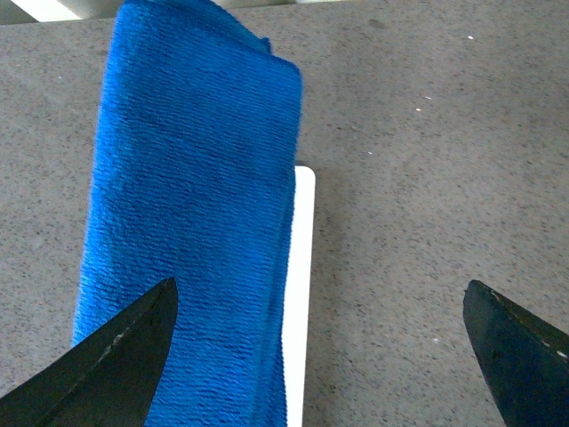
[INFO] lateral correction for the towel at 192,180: left
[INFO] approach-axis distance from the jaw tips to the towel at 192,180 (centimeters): 8.4
